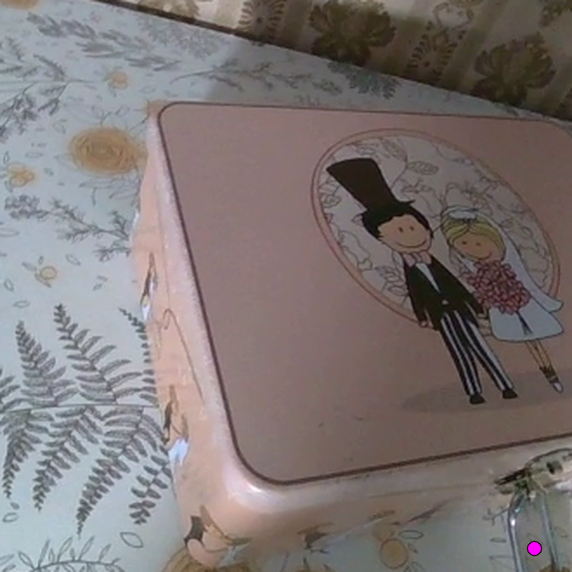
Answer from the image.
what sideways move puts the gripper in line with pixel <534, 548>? My estimate is 12.5 cm to the right.
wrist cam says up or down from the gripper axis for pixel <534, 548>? Head down to aim at pixel <534, 548>.
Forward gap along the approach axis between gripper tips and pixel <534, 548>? Estimated 12.8 cm.
